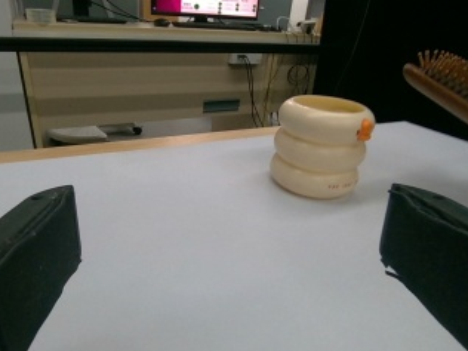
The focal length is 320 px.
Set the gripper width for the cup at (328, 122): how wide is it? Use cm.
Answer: 10.0 centimetres
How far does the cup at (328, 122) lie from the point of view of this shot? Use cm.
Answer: 32.4 centimetres
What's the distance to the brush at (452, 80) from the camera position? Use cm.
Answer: 32.4 centimetres
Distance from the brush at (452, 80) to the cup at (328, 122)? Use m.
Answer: 0.135 metres
